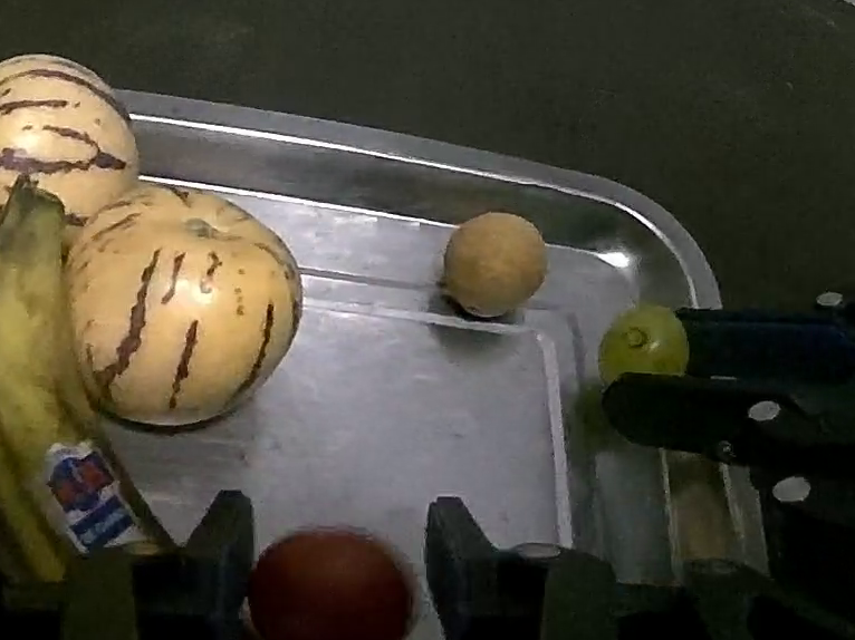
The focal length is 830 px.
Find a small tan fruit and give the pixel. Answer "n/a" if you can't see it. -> (497, 263)
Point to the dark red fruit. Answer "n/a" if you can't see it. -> (330, 595)
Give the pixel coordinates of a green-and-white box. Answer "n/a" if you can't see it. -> n/a
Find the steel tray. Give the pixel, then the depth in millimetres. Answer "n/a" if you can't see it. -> (396, 168), 230 mm
